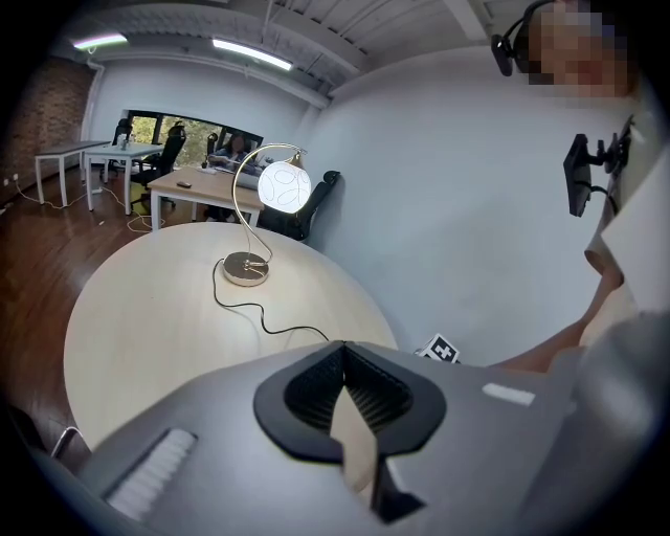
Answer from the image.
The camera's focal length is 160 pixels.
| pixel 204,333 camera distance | 11 inches. |
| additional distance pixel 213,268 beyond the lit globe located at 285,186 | 4 inches. |
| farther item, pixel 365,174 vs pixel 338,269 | Pixel 365,174. |
